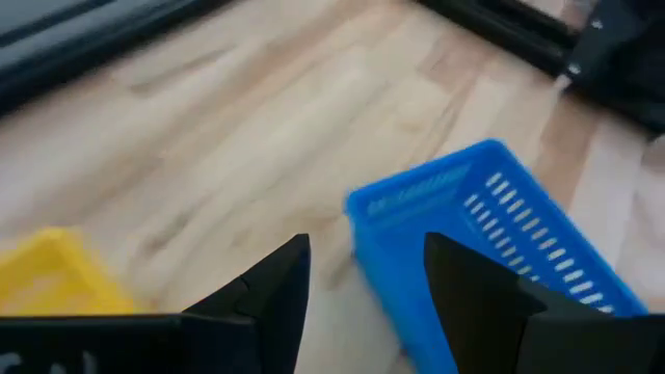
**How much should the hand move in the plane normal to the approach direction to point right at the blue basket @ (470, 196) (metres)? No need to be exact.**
Move 0.08 m right and 0.03 m down.

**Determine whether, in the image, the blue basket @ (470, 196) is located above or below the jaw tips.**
The blue basket @ (470, 196) appears above the jaw tips in the image.

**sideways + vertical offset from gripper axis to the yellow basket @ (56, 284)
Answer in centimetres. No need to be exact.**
Move 13 cm left and 3 cm down.

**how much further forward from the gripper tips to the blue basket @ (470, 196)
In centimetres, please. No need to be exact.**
The blue basket @ (470, 196) is 13 cm ahead.

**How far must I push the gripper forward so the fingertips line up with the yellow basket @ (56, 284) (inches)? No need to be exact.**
About 1 in, forward only.

